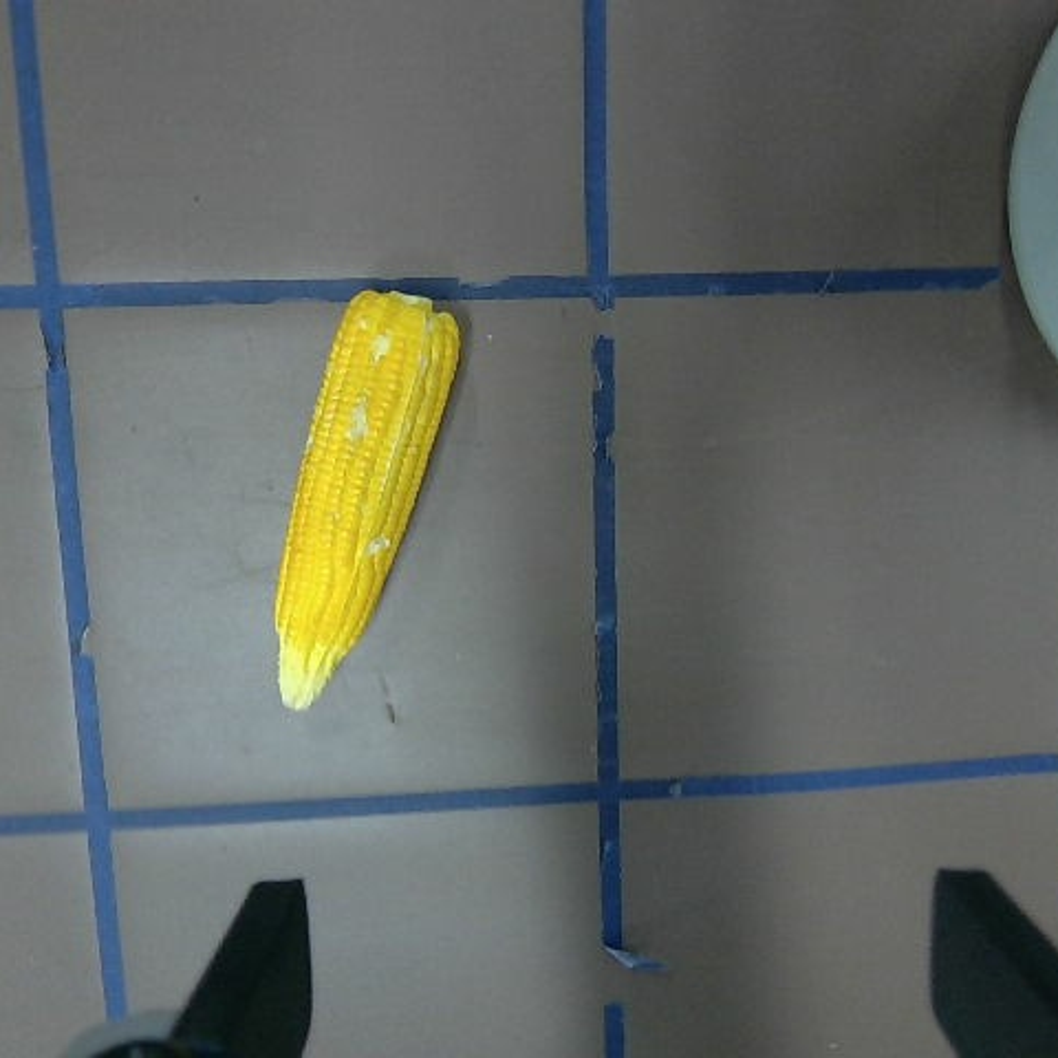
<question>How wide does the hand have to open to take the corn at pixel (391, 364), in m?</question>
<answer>0.046 metres</answer>
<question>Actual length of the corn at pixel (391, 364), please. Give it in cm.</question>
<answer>17.8 centimetres</answer>
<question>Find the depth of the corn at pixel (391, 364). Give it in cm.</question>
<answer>39.9 centimetres</answer>
